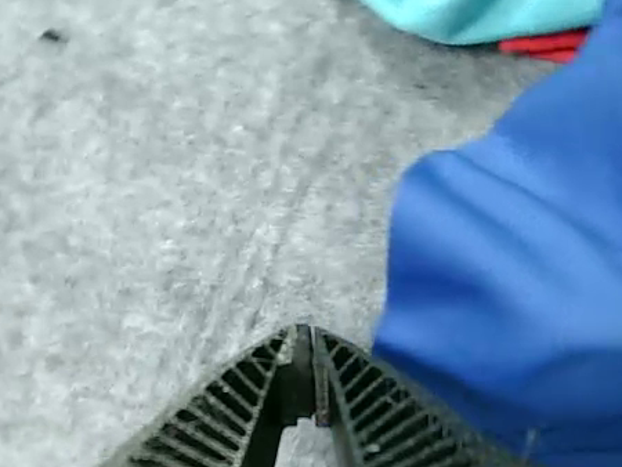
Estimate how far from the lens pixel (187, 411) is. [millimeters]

In camera coordinates, pixel (187, 411) has a depth of 100 mm.

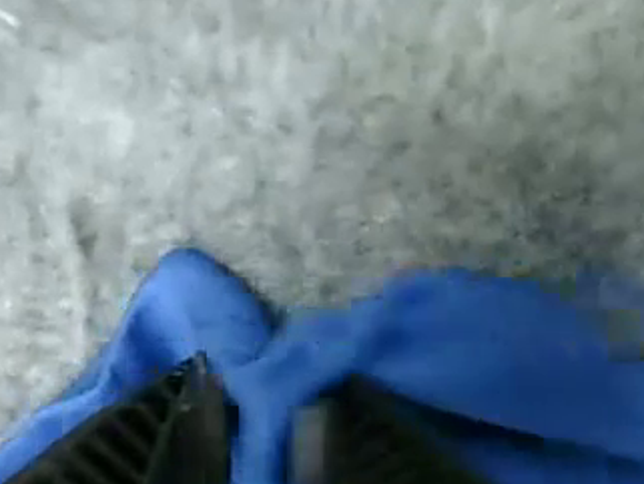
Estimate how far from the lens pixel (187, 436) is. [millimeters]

In camera coordinates, pixel (187, 436) has a depth of 114 mm.

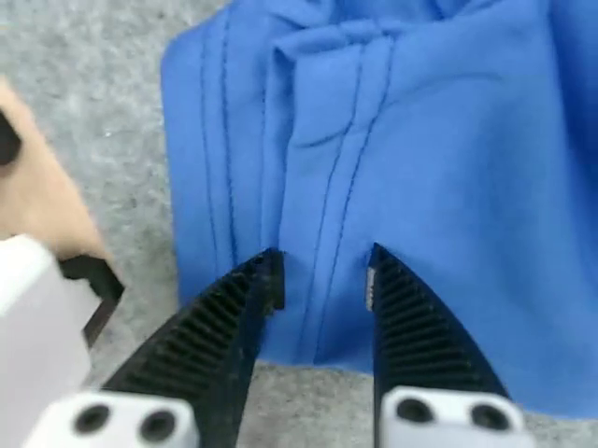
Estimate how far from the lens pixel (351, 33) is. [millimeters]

In camera coordinates, pixel (351, 33) has a depth of 97 mm.

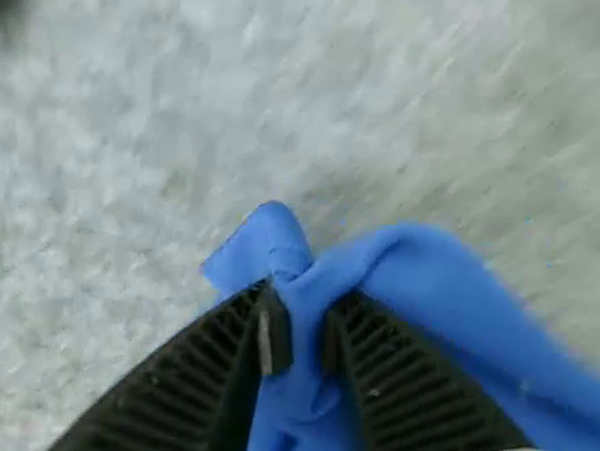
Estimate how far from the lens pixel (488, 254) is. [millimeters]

In camera coordinates, pixel (488, 254) has a depth of 154 mm.

